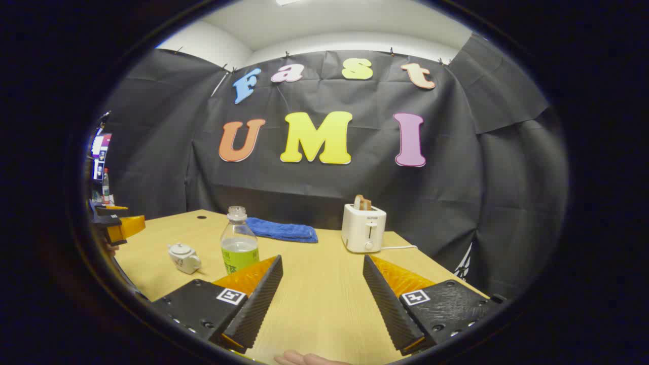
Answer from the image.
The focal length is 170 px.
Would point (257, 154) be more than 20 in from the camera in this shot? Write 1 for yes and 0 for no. 1
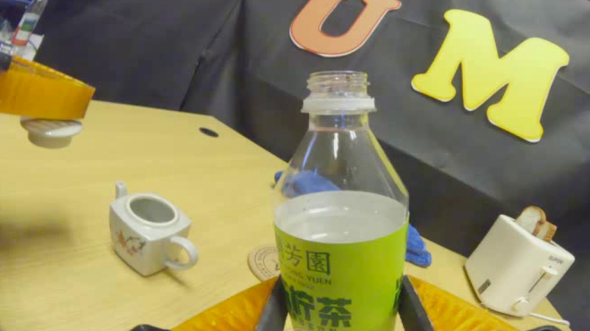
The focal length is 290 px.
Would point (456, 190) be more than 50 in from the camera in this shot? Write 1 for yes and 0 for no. 0
